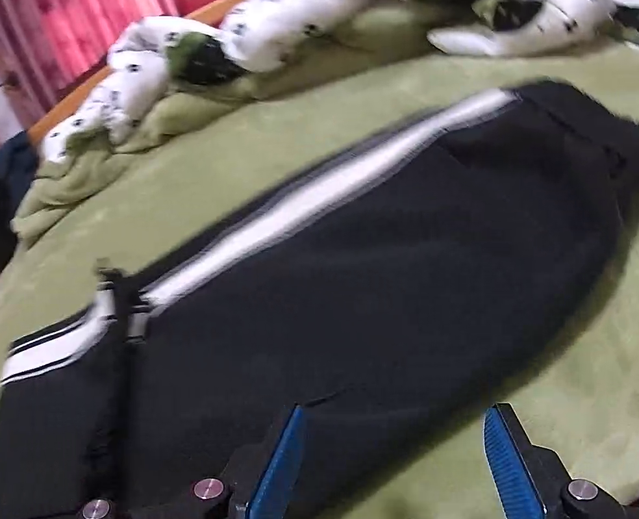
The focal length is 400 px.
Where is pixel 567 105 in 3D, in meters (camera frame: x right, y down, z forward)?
(0.178, -0.124, 0.245)

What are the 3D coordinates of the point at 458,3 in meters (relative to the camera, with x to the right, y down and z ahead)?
(0.217, -0.466, 0.579)

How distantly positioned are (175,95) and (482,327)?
850 millimetres

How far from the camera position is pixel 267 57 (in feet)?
2.243

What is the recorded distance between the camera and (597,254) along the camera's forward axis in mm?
176

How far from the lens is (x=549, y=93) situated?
0.261 metres

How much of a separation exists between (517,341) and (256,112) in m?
0.686

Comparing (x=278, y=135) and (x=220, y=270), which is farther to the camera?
(x=278, y=135)

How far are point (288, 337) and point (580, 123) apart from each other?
0.815 ft

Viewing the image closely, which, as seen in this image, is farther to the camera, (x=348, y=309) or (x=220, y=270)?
(x=220, y=270)

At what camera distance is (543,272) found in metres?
0.190

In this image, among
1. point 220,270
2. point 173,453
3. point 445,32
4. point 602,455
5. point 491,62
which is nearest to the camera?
point 602,455

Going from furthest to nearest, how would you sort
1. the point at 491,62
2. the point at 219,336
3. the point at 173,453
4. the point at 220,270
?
the point at 491,62
the point at 220,270
the point at 219,336
the point at 173,453

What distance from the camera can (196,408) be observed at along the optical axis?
236mm

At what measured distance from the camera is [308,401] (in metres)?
0.202

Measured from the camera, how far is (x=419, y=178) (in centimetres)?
29.5

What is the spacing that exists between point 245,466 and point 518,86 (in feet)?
1.093

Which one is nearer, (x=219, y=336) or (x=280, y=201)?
(x=219, y=336)

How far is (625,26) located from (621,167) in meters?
0.598

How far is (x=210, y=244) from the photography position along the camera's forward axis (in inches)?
14.36

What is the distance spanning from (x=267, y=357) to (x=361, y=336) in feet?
0.206

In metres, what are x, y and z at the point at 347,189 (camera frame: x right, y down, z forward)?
(0.022, -0.057, 0.328)

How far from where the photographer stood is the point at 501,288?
19.9cm
